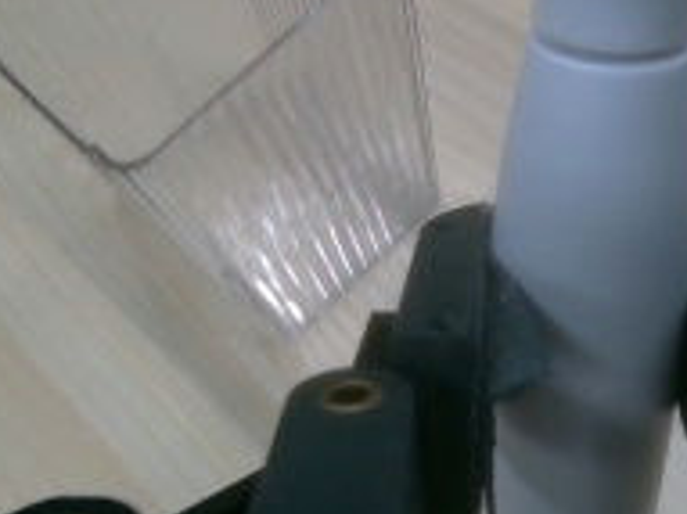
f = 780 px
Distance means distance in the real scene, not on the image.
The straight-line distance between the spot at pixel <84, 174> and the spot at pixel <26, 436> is 4.1in.
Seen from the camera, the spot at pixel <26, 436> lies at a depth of 10.9in.
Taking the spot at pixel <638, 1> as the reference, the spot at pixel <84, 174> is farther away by 10.3in.
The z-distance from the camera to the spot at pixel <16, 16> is 10.0in.
